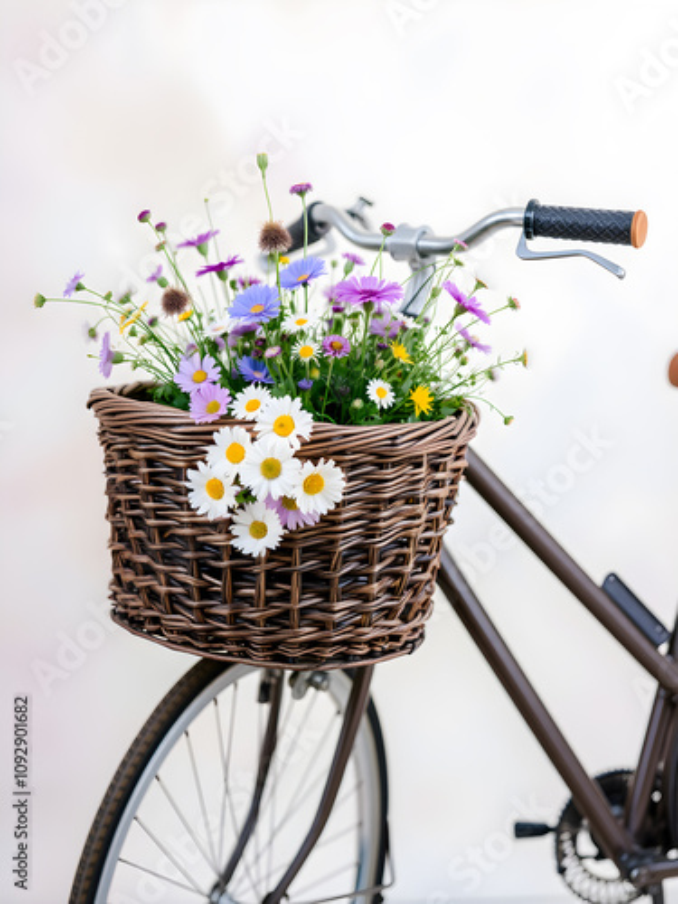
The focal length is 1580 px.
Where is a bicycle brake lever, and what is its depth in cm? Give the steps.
Location: (545, 255)
Endpoints: (516, 248), (624, 270)
Size in the image = √((624 − 516)² + (270 − 248)²) = 110 px
Physical size ≈ 11.1 cm
Depth = focal length × physical size / size in the image = 1580 × 11.1 / 110 = 159.4 cm
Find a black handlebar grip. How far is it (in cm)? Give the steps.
Location: (586, 225)
Endpoints: (525, 219), (646, 230)
Size in the image = √((646 − 525)² + (230 − 219)²) = 121 px
Physical size ≈ 11.9 cm
Depth = focal length × physical size / size in the image = 1580 × 11.9 / 121 = 155.4 cm
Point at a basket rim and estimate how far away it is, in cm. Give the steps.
Location: (319, 427)
Endpoints: (87, 402), (474, 427)
Size in the image = √((474 − 87)² + (427 − 402)²) = 388 px
Physical size ≈ 35.5 cm
Depth = focal length × physical size / size in the image = 1580 × 35.5 / 388 = 144.6 cm
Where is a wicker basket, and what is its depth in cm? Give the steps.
Location: (310, 568)
Endpoints: (111, 532), (436, 550)
Size in the image = √((436 − 111)² + (550 − 532)²) = 325 px
Physical size ≈ 30.3 cm
Depth = focal length × physical size / size in the image = 1580 × 30.3 / 325 = 147.3 cm
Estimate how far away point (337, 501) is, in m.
1.404
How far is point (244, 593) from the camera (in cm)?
145.8
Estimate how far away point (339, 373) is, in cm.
150.4
